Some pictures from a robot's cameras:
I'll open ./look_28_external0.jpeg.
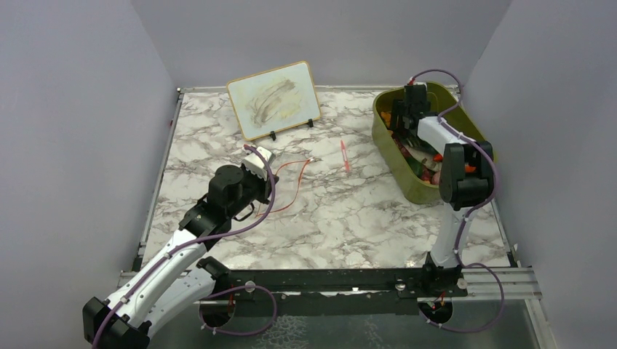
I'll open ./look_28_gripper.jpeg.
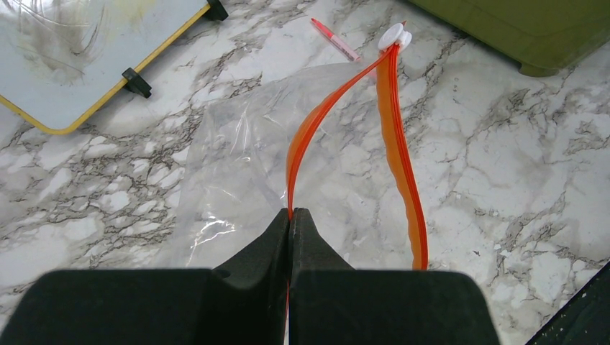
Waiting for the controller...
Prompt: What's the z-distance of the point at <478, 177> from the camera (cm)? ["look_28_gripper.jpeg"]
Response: About 37.0 centimeters

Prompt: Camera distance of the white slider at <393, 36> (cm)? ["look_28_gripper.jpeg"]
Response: About 15.5 centimeters

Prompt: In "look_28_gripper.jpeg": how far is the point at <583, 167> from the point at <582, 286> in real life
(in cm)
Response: About 14.6 centimeters

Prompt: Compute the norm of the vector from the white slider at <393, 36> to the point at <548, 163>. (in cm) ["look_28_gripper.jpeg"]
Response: About 34.6 centimeters

